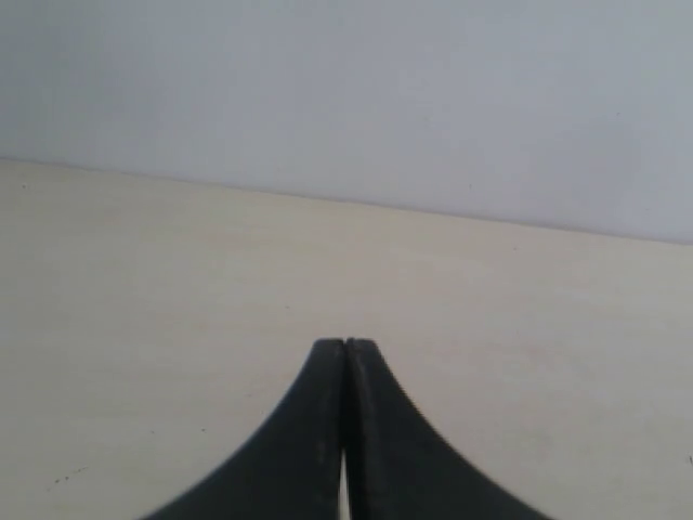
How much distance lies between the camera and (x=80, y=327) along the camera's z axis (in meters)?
0.42

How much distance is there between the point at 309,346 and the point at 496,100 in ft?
1.22

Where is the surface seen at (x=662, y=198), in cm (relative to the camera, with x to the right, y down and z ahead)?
(40.8, -4.8, 69.2)

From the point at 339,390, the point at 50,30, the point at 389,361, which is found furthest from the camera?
the point at 50,30

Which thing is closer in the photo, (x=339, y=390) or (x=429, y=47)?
(x=339, y=390)

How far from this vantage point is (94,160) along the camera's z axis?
0.66 meters

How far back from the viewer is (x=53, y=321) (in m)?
0.42

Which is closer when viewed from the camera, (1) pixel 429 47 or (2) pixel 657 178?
(1) pixel 429 47

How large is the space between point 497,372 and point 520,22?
1.218 feet

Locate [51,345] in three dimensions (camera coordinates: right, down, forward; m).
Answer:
(-0.216, 0.080, 0.397)

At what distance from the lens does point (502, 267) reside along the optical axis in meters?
0.60

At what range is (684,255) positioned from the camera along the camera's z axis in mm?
706

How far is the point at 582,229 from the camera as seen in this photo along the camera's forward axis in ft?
2.35

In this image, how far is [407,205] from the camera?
2.283 ft

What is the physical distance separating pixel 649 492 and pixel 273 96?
1.664ft

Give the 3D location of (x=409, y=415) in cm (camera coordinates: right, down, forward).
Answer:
(1.0, 2.8, 8.4)

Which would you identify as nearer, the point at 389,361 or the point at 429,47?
the point at 389,361

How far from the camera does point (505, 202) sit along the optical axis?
693mm

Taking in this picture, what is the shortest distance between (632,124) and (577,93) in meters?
0.08

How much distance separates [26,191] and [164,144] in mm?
157

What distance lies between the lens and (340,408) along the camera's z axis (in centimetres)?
9.2

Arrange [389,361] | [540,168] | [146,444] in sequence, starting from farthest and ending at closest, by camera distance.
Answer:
1. [540,168]
2. [389,361]
3. [146,444]

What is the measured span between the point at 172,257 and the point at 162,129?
0.19 m
